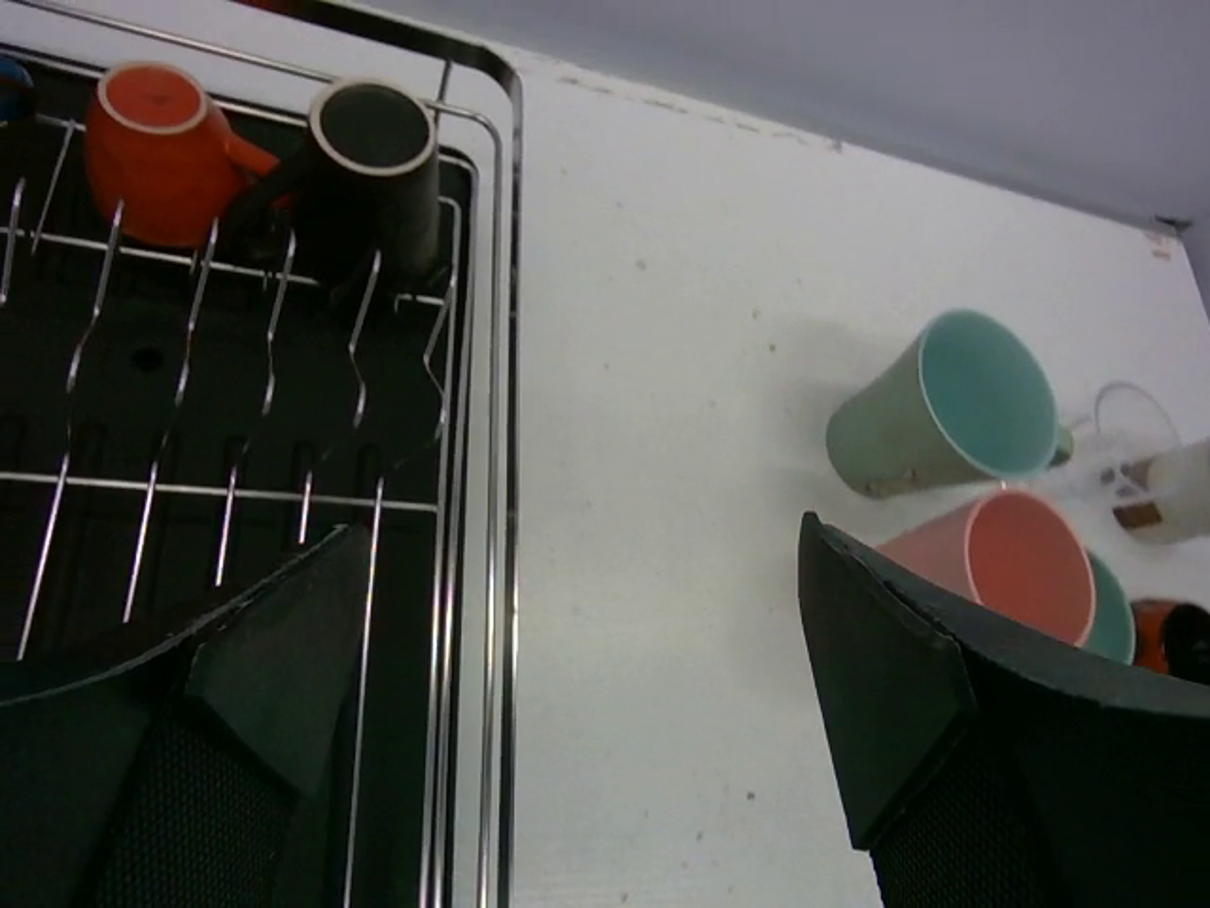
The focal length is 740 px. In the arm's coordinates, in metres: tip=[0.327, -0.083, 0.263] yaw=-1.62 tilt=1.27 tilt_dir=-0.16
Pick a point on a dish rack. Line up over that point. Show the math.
Dish rack: pixel (199, 415)
Where the gripper would land: (424, 692)
Error right in the picture ~ -0.116 m
Error up in the picture ~ 0.121 m
Picture right, in the arm's axes = (cos(yaw), sin(yaw)) = (cos(-1.62), sin(-1.62)) = (-0.049, -0.999)
Picture up, in the arm's axes = (-sin(yaw), cos(yaw)) = (0.999, -0.049)
Move = error right * picture right + error up * picture up = -0.116 * (-0.049, -0.999) + 0.121 * (0.999, -0.049) = (0.127, 0.110) m
Target = tip + move = (0.327, -0.083) + (0.127, 0.110) = (0.454, 0.027) m
Length of the move = sqrt(0.127**2 + 0.110**2) = 0.168 m
Lined up already (within 0.02 m)? 0.168 >= 0.02, so no
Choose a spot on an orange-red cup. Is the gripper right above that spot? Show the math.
Orange-red cup: pixel (165, 156)
Where the gripper would land: (424, 692)
Error right in the picture ~ -0.134 m
Error up in the picture ~ 0.193 m
Picture right, in the arm's axes = (cos(yaw), sin(yaw)) = (cos(-1.62), sin(-1.62)) = (-0.049, -0.999)
Picture up, in the arm's axes = (-sin(yaw), cos(yaw)) = (0.999, -0.049)
Move = error right * picture right + error up * picture up = -0.134 * (-0.049, -0.999) + 0.193 * (0.999, -0.049) = (0.199, 0.124) m
Target = tip + move = (0.327, -0.083) + (0.199, 0.124) = (0.526, 0.041) m
Length of the move = sqrt(0.199**2 + 0.124**2) = 0.234 m
Lined up (within 0.02 m)? 0.234 >= 0.02, so no
